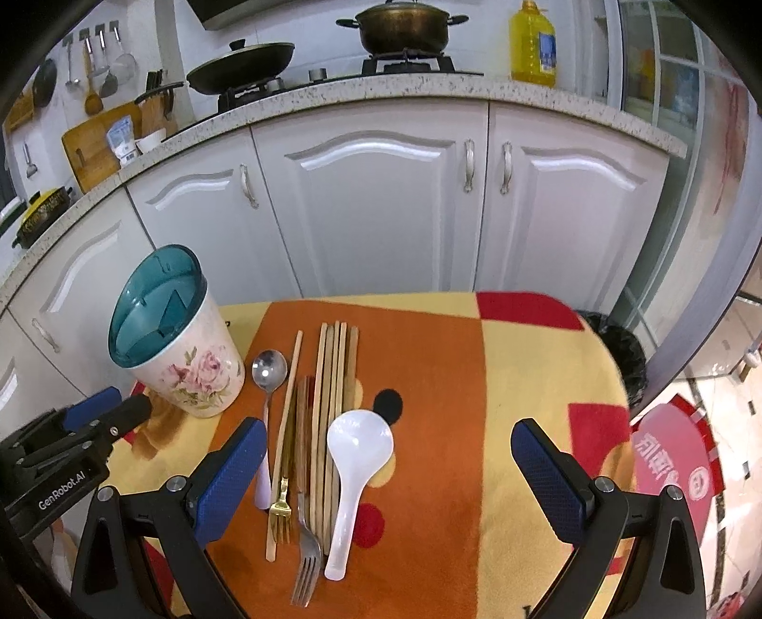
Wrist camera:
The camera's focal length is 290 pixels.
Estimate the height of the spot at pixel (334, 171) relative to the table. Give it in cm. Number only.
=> 7.6
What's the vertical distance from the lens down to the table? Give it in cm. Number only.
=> 23.6
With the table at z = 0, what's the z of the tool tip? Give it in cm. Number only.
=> 11.4
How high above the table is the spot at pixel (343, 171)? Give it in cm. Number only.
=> 7.3
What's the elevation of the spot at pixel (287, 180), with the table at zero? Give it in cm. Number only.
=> 7.2
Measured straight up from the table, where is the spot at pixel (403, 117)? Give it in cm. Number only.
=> 17.2
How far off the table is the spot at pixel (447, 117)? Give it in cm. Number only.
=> 17.1
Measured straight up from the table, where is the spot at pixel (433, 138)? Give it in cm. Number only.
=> 12.9
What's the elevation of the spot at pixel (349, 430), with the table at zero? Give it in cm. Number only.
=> 1.6
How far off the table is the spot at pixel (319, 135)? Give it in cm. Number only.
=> 15.5
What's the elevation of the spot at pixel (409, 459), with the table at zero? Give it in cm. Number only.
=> 0.0
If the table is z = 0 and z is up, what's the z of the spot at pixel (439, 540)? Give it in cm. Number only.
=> 0.0
